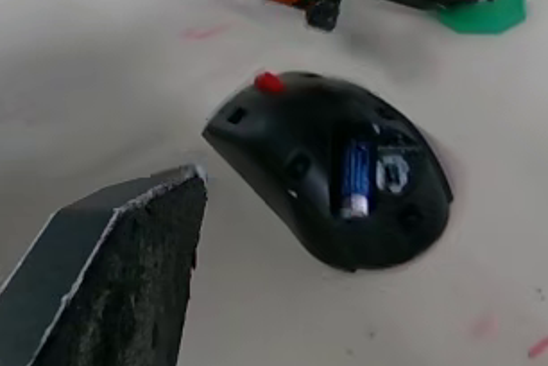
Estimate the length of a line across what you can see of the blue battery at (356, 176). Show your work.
Real span ≈ 2.7 cm
Edge pixels: (354, 218), (358, 141)
Span in pixels = sqrt((358 - 354)^2 + (218 - 141)^2) = 77 px
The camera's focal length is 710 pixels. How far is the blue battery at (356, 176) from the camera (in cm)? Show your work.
Depth = focal length * real span / span in pixels = 710 * 2.7 / 77 = 24.9 cm
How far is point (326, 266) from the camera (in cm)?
25.2
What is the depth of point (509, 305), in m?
0.233
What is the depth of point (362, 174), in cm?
24.2
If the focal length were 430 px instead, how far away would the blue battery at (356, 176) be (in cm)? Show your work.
Depth = focal length * real span / span in pixels = 430 * 2.7 / 77 = 15.1 cm
